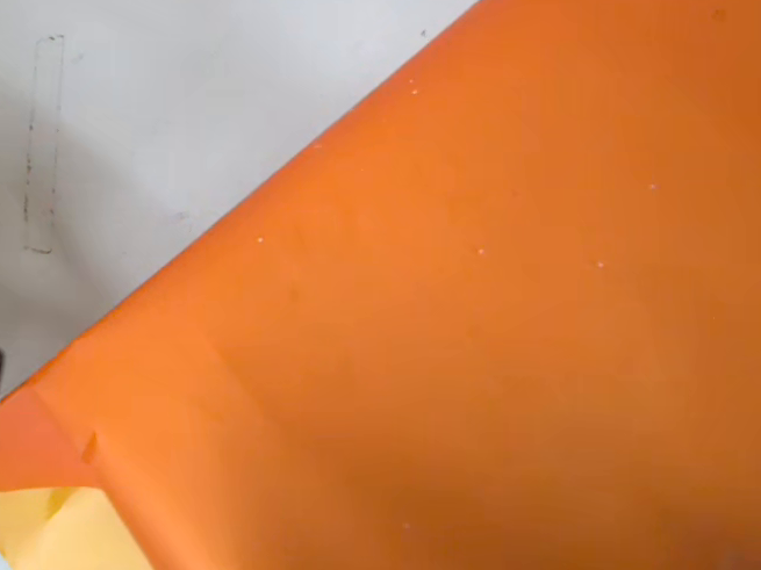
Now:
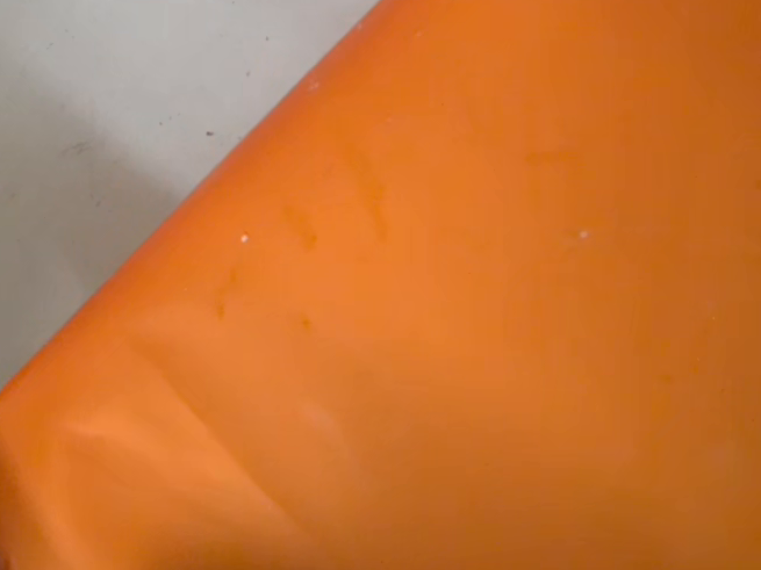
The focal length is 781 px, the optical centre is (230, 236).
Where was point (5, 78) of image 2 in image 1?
[114, 158]
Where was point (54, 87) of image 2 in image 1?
[155, 167]
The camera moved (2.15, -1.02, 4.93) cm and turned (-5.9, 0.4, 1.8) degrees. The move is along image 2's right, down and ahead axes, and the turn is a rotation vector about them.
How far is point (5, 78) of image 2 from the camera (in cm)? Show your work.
In image 1: (114, 158)
Lens distortion: small, but non-square pixels can throw off triangulation
Depth ≈ 23.4 cm
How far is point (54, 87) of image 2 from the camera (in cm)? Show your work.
In image 1: (155, 167)
Lens distortion: small, but non-square pixels can throw off triangulation
Depth ≈ 22.8 cm
